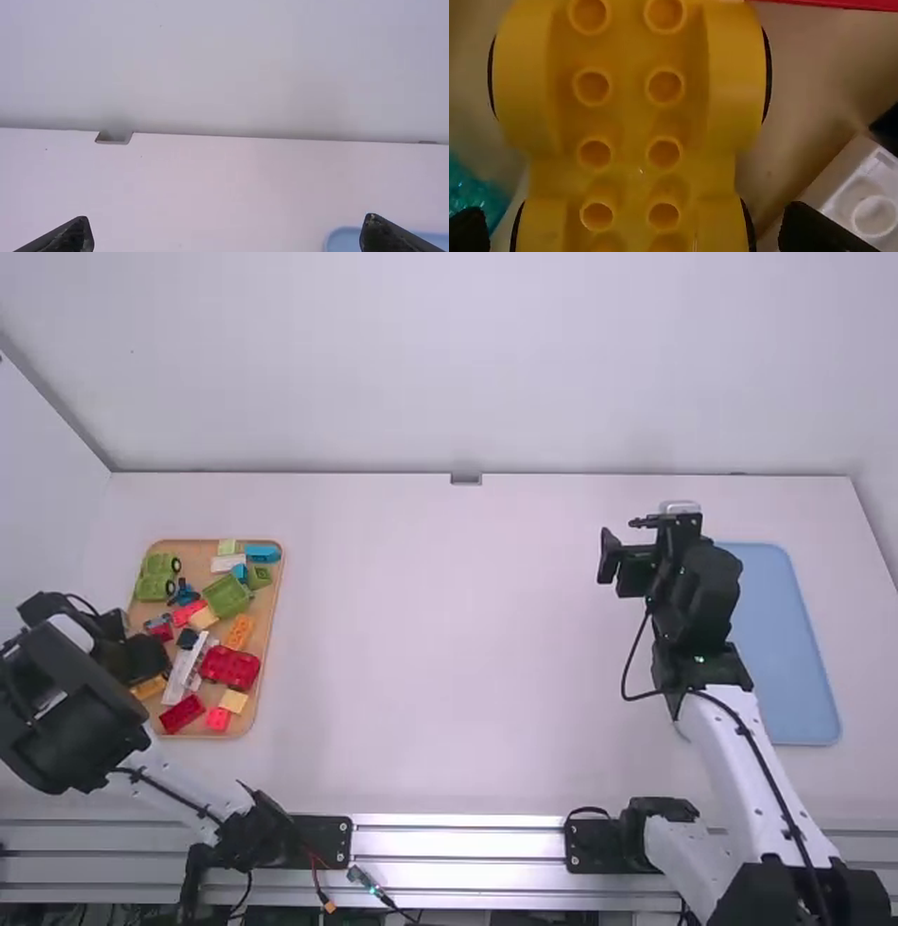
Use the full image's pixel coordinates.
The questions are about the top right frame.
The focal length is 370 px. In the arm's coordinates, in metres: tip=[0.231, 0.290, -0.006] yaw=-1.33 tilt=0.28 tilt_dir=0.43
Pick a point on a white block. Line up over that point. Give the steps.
White block: pixel (870, 210)
Going straight down, the gripper lands at: (634, 225)
Gap right in the picture ≈ 0.063 m
Gap up in the picture ≈ 0.001 m
Picture right, in the arm's axes = (cos(yaw), sin(yaw)) = (cos(-1.33), sin(-1.33)) = (0.238, -0.971)
Picture up, in the arm's axes = (-sin(yaw), cos(yaw)) = (0.971, 0.238)
Move = gap right × picture right + gap up × picture up = 0.063 × (0.238, -0.971) + 0.001 × (0.971, 0.238) = (0.016, -0.061) m
Goal = tip + move = (0.231, 0.290) + (0.016, -0.061) = (0.247, 0.229) m
Length of the move = √(0.016² + (-0.061)²) = 0.063 m
Lined up before moving (within 0.02 m)? 0.063 ≥ 0.02, so no
